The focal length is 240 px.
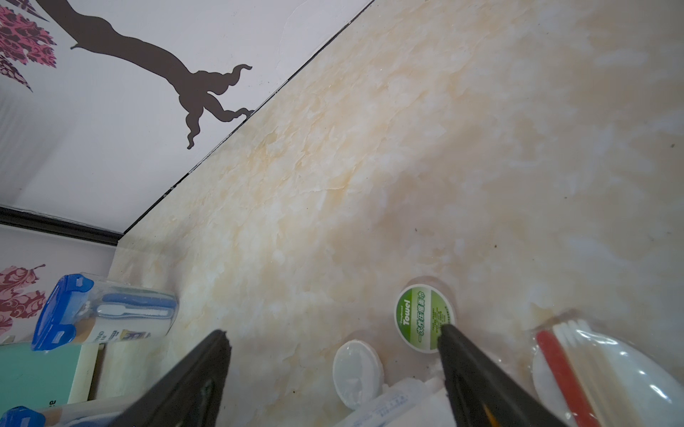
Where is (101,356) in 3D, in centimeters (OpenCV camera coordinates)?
(-51.0, 31.1, 52.7)

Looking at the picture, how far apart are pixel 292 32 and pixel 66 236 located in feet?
2.752

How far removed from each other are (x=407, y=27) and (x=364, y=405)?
413mm

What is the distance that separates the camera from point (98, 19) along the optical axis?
38.0cm

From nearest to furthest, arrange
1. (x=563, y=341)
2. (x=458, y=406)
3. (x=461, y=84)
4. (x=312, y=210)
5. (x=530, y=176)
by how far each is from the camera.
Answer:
(x=458, y=406), (x=563, y=341), (x=530, y=176), (x=461, y=84), (x=312, y=210)

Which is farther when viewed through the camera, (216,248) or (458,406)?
(216,248)

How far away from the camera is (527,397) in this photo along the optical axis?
0.213ft

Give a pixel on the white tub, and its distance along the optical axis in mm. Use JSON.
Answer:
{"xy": [356, 374], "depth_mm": 204}

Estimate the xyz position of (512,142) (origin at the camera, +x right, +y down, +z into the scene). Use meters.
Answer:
(0.156, -0.051, 0.208)

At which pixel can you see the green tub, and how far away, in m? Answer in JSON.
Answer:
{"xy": [424, 317], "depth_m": 0.194}

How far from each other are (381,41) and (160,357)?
1.924 feet

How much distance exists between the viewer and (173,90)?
0.480 meters

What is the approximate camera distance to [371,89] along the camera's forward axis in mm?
334

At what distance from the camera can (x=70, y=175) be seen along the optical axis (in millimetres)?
576

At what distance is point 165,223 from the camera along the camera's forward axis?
1.908 ft

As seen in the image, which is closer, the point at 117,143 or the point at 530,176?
the point at 530,176

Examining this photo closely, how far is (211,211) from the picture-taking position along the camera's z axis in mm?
471

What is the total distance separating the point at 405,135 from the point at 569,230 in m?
0.163

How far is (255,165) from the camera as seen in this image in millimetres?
437
